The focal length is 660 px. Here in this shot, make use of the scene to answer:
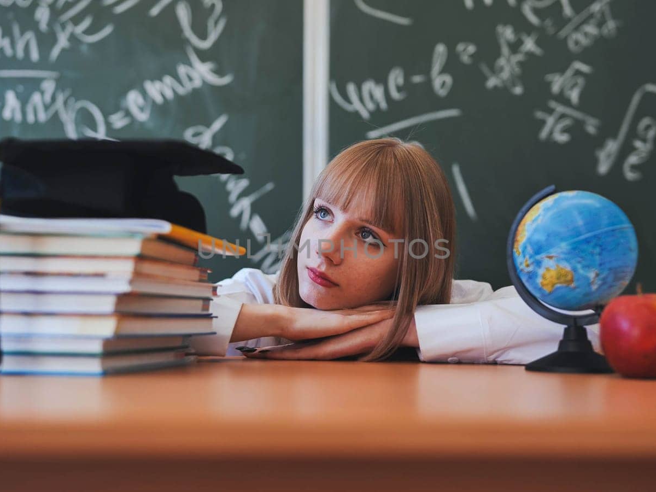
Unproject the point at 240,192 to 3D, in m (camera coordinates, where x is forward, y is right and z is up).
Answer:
(2.56, -0.34, 0.21)

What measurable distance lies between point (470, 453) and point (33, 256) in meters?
0.55

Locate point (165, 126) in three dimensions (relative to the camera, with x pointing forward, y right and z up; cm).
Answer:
(257, -63, 46)

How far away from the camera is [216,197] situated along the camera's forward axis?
2553 millimetres

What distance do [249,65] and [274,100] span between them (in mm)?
169

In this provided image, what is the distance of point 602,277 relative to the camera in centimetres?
94

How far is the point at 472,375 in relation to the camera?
85 cm

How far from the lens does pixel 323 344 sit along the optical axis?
4.15 ft

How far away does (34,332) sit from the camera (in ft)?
2.44

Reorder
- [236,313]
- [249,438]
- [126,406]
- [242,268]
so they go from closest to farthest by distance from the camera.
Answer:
[249,438] < [126,406] < [236,313] < [242,268]

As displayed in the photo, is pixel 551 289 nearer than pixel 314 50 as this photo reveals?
Yes

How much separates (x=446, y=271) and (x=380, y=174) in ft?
0.92

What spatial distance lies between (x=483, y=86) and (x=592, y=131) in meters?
0.46

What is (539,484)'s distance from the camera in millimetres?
417

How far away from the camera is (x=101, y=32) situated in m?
2.57

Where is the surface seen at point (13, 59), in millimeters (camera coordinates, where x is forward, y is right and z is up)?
(2550, -1211, 718)

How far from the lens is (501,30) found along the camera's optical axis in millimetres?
2604

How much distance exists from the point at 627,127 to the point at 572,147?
0.23 meters

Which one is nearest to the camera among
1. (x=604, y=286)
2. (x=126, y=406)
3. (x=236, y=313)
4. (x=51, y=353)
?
(x=126, y=406)

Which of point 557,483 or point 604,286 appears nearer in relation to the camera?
point 557,483

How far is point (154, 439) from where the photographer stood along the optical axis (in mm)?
393

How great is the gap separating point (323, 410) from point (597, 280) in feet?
2.00
